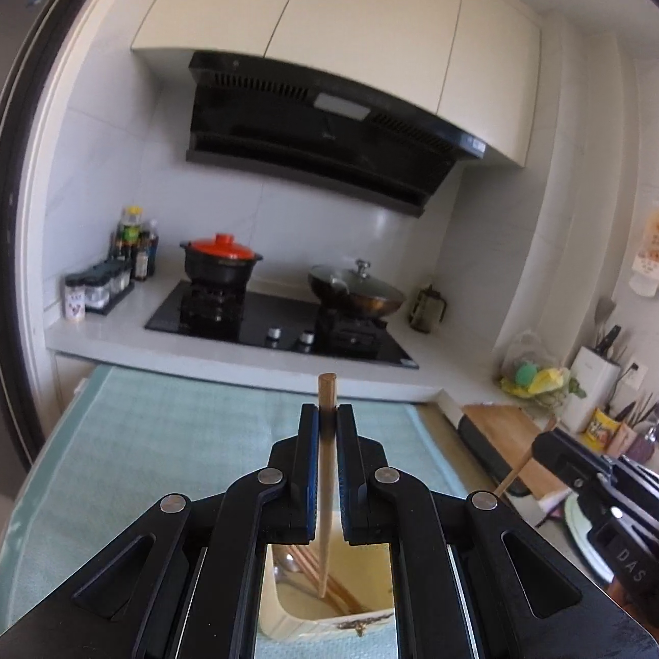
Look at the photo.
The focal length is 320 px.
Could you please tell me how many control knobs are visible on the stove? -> There are two control knobs visible on the stove.
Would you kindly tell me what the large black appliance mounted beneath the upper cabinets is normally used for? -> Extracting cooking smoke and steam
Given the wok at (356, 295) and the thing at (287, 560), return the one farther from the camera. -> The wok
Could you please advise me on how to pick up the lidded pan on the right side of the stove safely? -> Check that it has cooled, then hold it firmly by its handle and keep it level so the lid doesn't slide off.
